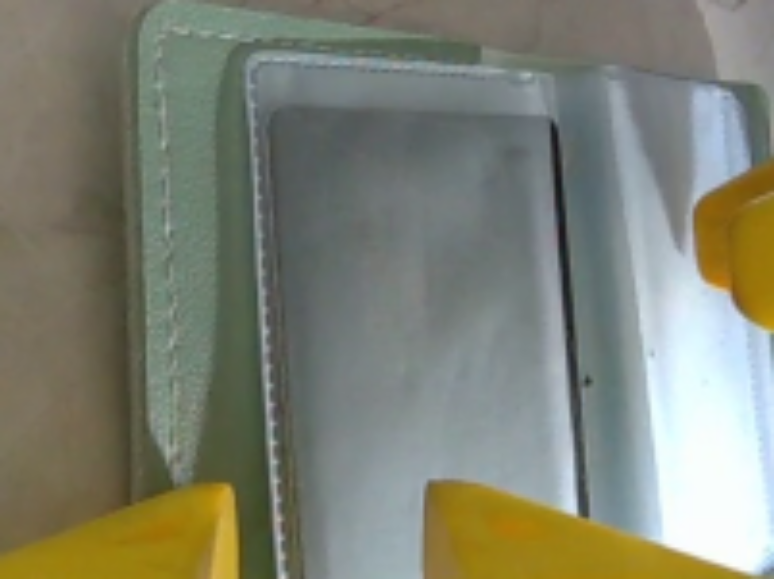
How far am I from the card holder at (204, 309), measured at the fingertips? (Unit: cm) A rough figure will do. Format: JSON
{"estimate_cm": 3}

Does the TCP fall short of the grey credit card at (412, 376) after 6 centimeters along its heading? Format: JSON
{"estimate": false}

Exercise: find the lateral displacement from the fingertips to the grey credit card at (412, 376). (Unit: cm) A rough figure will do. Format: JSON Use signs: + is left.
{"left_cm": -1}

